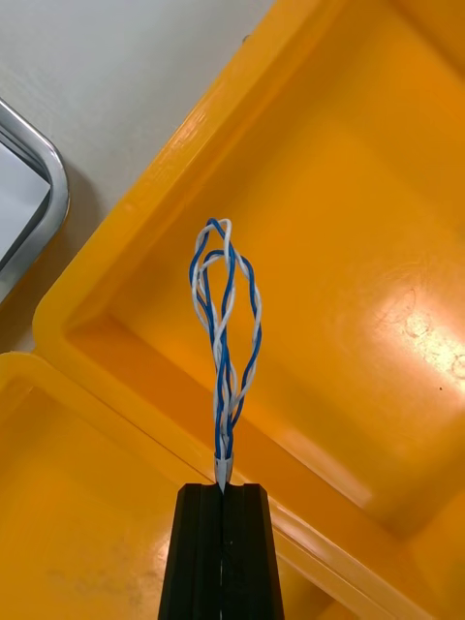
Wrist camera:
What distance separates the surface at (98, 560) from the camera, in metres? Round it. 0.30m
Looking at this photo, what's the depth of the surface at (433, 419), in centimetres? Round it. 28cm
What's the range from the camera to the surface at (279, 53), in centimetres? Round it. 18cm
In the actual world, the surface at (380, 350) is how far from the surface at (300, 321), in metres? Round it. 0.06m
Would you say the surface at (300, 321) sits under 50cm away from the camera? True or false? true
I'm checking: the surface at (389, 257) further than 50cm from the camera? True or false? false
